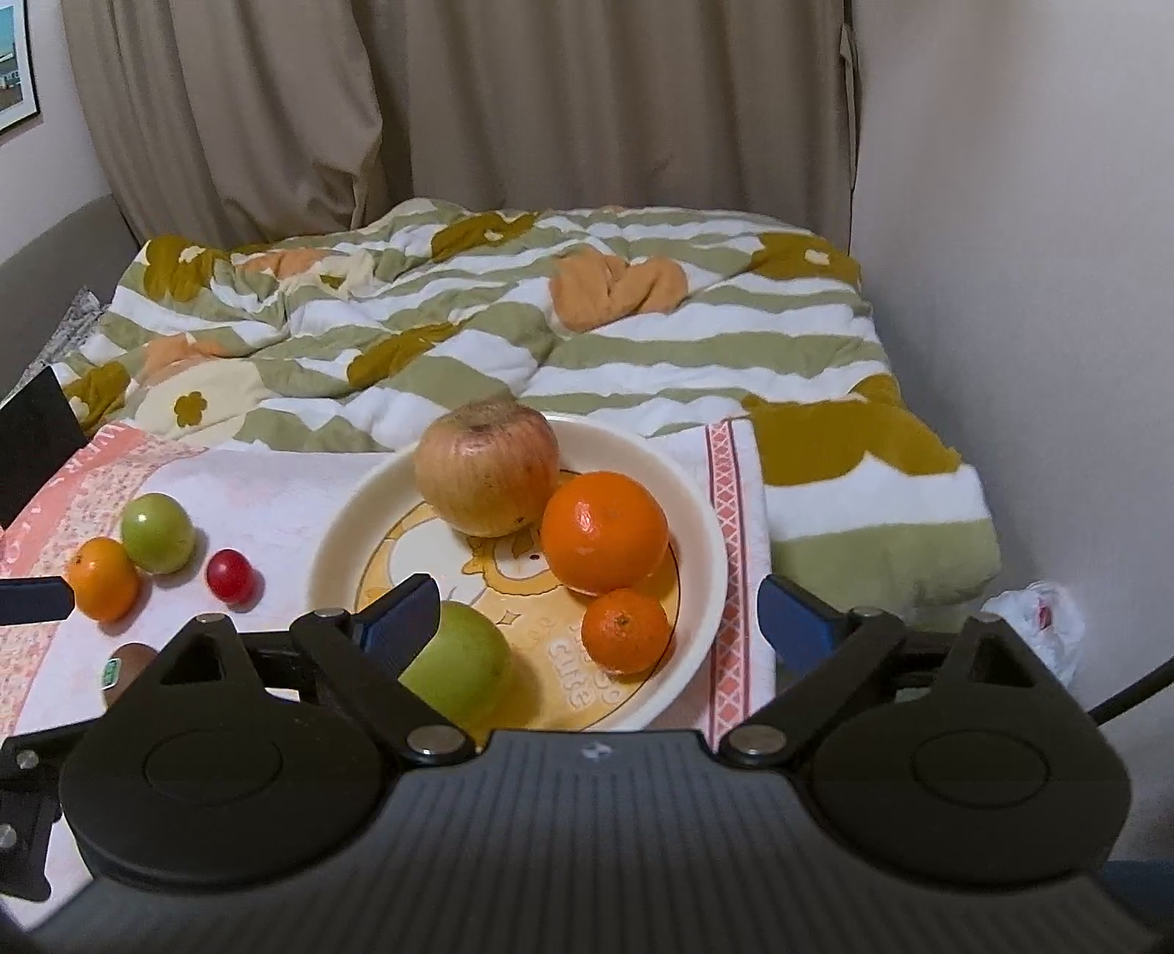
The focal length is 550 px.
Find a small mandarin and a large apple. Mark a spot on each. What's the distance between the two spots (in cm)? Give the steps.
Small mandarin: at (626, 631), depth ≈ 21.1 cm
Large apple: at (485, 470), depth ≈ 24.8 cm
Gap in the image plane ≈ 8.9 cm
Depth gap = 24.8 − 21.1 = 3.7 cm
Total distance = √(gap in the image plane² + depth gap²) = √(8.9² + 3.7²) = 9.6 cm
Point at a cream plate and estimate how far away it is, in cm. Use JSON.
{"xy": [704, 514], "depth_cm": 25.1}
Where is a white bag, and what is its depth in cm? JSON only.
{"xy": [1042, 624], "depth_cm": 44.5}
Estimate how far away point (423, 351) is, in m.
0.722
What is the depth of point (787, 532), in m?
0.415
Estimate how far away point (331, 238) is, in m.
1.164
